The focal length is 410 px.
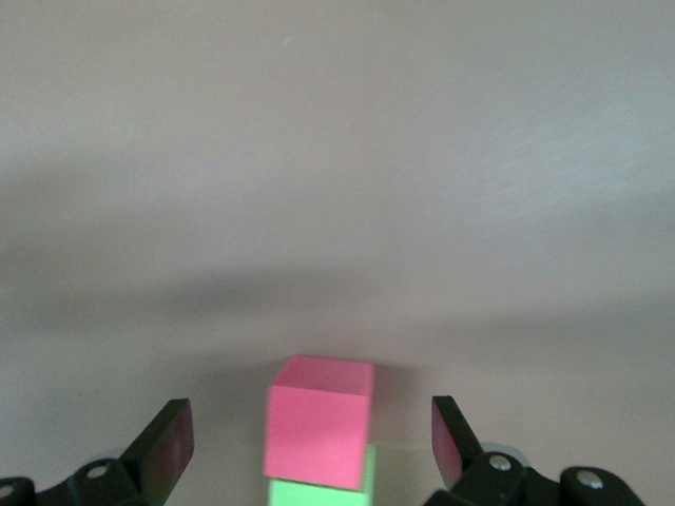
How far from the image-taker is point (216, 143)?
0.304 metres

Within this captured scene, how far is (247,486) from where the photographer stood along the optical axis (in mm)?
318

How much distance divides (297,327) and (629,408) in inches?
9.18

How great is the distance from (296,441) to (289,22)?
0.928ft

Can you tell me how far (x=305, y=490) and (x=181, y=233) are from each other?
7.89 inches

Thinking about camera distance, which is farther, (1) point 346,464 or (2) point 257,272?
(2) point 257,272

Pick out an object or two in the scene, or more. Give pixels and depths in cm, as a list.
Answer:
- red block [319, 419]: 24.2 cm

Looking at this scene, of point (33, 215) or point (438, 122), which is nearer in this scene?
point (438, 122)

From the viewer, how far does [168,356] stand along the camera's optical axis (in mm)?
321

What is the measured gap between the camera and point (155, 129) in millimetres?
311

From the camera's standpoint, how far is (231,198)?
305mm

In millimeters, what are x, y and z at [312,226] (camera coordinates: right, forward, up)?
(-20, 297, 21)

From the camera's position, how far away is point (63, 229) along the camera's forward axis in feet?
1.079

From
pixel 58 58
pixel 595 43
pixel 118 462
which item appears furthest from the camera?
pixel 58 58

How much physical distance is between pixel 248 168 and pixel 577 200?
22.9 cm

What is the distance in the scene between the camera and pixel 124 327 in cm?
32.6

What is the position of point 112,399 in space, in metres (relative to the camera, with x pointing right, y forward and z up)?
(-0.186, 0.331, -0.118)

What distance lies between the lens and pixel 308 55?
0.290m
